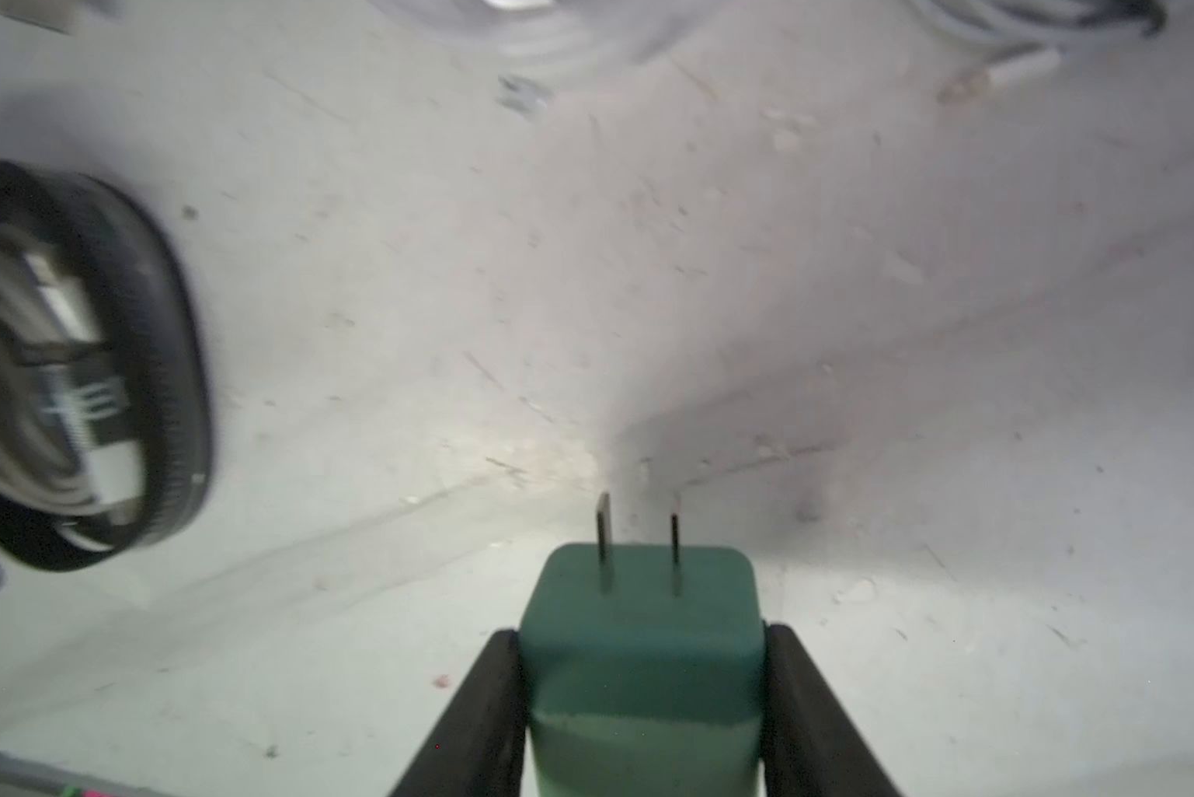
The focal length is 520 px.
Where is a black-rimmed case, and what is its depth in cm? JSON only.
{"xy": [63, 364], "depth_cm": 12.3}
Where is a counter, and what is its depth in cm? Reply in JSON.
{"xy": [951, 387], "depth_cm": 11.6}
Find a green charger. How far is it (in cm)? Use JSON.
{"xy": [644, 679], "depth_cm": 8.2}
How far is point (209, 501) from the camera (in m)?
0.156
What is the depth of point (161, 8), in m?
0.127
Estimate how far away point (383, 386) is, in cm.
13.8
